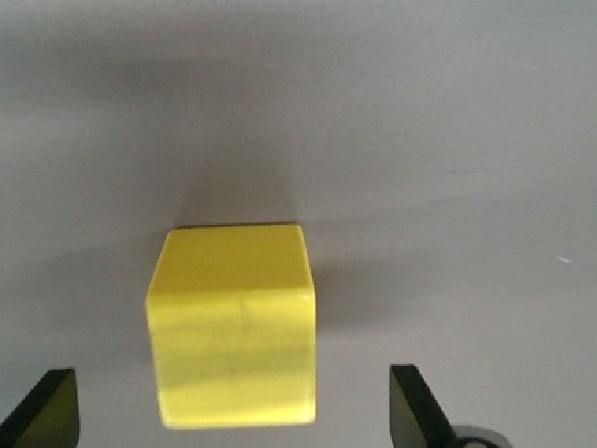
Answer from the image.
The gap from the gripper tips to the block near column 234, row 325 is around 0.019 m.
